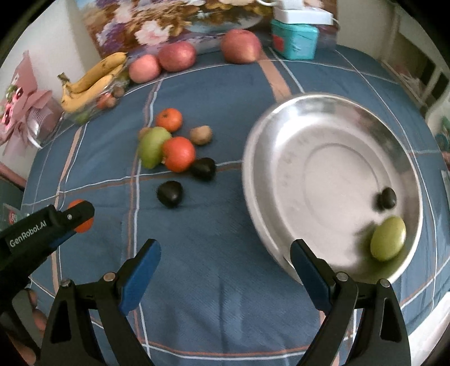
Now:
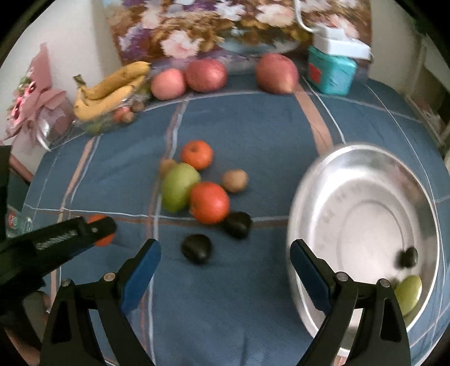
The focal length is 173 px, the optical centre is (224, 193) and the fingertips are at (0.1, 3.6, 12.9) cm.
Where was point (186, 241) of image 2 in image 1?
[160, 188]
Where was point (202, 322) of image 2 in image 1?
[178, 263]
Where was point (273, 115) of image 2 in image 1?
[237, 80]
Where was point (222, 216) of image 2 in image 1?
[189, 162]
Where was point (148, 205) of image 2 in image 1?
[131, 169]
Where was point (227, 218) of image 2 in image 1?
[194, 164]
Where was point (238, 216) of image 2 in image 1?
[204, 161]
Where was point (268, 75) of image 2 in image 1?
[232, 48]
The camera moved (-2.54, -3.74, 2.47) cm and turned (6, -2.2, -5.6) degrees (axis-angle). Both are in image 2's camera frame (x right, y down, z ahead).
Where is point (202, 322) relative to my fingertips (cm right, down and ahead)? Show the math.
In image 1: (178, 263)
Lens distortion: too large to triangulate
Depth ≈ 12.6 cm
Right of the camera ≈ -2.0 cm
Down from the camera ≈ 12.0 cm
Offset = (right, down, depth) − fingertips = (-2.0, 12.0, 12.6) − (0.1, 3.6, 12.9) = (-2.1, 8.4, -0.3) cm
Would closing now pinch that exact spot? no
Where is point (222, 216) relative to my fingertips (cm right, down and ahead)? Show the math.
In image 1: (189, 162)
Lens distortion: small
Corrected for the turn = (189, 162) rotated by (-6, 2.2, 5.6) degrees = (199, 178)
Parallax in y = 178 − 216 = -38 px
Pixels from centre = 178 − 193 = -15 px
Depth = (focal length × move down − pixels from centre × move ahead) / parallax = (173 × (-3.74) − (-15) × 2.47) / (-38) = (-647.02 − (-37.05)) / (-38) = -609.97 / (-38) = 16.1 cm
Right of the camera = (x − centre x) × depth / focal length = (222 − 224) × 16.1 / 173 = -0.2 cm
Down from the camera = (y − centre y) × depth / focal length = (216 − 193) × 16.1 / 173 = 2.1 cm
Offset = (right, down, depth) − fingertips = (-0.2, 2.1, 16.1) − (0.1, 3.6, 12.9) = (-0.3, -1.5, 3.2) cm
Would closing now pinch that exact spot? no
